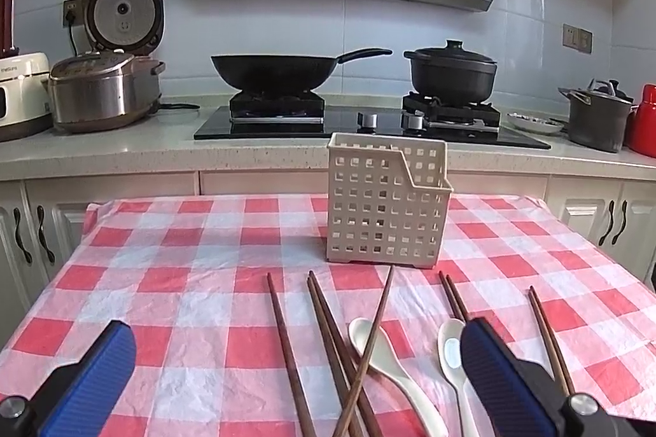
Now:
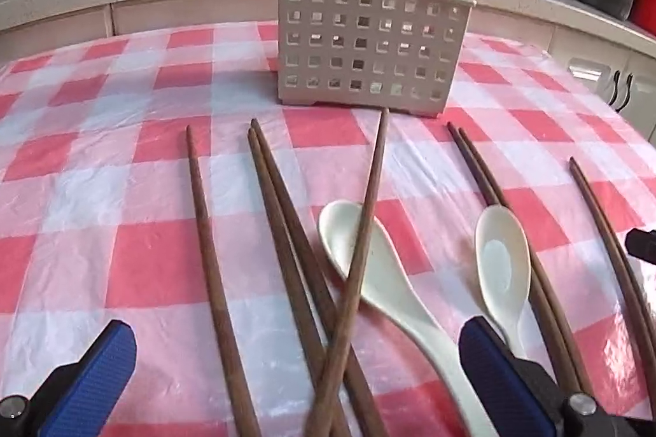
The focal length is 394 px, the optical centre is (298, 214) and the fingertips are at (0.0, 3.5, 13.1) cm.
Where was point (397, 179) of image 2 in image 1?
[399, 308]
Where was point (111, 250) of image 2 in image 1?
[226, 340]
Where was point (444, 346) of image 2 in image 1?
[416, 393]
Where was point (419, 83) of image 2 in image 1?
[419, 246]
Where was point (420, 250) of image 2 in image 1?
[408, 346]
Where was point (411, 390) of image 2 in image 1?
[395, 412]
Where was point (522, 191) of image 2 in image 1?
[484, 312]
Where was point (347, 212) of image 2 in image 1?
[365, 324]
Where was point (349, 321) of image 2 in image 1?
[361, 374]
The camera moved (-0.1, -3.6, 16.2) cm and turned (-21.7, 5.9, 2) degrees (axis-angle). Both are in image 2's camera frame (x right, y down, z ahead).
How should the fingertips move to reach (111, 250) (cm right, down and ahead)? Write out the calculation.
In image 1: (226, 340)
Lens distortion: too large to triangulate
Depth by eye ≈ 19.8 cm
Right of the camera ≈ -10.3 cm
Down from the camera ≈ 2.0 cm
From the fingertips = (right, down, depth) − fingertips = (-10.3, 2.0, 19.8) − (0.0, 3.5, 13.1) = (-10.3, -1.5, 6.7) cm
Is that point where the fingertips would close? no
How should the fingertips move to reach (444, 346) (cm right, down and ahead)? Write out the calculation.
In image 1: (416, 393)
Lens distortion: too large to triangulate
Depth by eye ≈ 14.8 cm
Right of the camera ≈ 6.0 cm
Down from the camera ≈ 5.5 cm
From the fingertips = (right, down, depth) − fingertips = (6.0, 5.5, 14.8) − (0.0, 3.5, 13.1) = (6.0, 2.0, 1.7) cm
Is that point where the fingertips would close? no
